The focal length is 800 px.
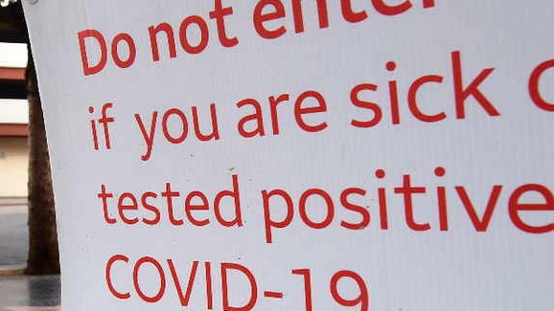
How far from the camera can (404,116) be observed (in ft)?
3.93

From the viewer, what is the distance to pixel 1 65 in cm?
3316

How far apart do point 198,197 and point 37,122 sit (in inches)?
209

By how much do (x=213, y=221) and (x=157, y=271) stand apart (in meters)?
0.16

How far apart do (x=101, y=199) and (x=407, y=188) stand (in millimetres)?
634

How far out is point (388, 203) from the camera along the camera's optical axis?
4.00ft

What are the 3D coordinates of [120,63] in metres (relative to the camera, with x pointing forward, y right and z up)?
(1.47, -0.29, 0.17)

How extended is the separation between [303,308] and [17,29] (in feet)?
18.9

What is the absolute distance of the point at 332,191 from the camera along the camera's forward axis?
127 cm

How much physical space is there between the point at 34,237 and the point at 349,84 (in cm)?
575

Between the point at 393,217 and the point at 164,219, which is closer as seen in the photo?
the point at 393,217

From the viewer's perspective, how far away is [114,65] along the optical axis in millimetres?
1479

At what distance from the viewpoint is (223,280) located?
1.39 m

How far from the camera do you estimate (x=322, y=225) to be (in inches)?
50.4

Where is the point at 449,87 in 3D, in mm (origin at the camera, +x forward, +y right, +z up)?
(1156, 244, 98)

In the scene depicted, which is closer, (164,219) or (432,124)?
(432,124)

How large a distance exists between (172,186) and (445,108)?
52 centimetres

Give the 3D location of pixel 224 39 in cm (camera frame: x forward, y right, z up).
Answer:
(134, -9, 20)

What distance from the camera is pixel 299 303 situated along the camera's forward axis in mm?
1313

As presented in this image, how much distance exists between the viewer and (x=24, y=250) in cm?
984
